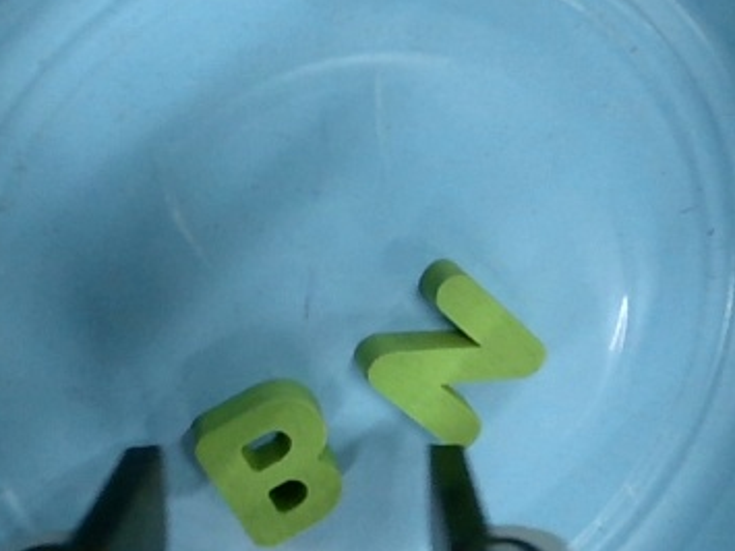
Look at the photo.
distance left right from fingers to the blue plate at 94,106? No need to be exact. 3cm left
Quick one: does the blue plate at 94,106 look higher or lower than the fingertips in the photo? higher
